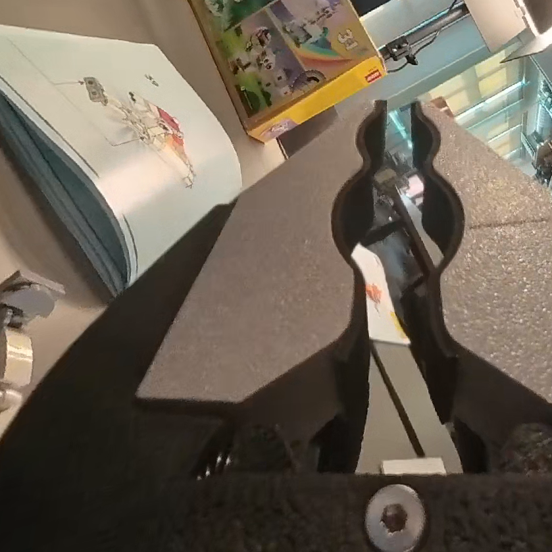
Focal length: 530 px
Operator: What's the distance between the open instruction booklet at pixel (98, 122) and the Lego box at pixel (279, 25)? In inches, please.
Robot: 11.5
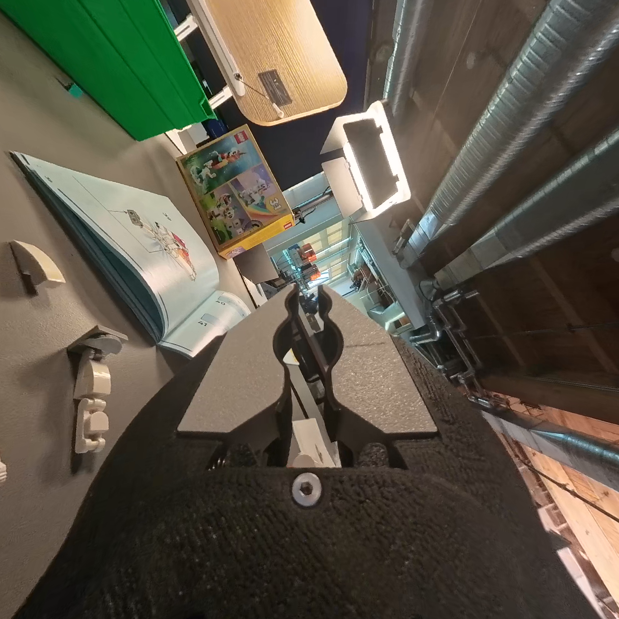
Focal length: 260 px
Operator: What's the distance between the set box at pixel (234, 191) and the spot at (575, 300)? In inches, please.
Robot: 138.4
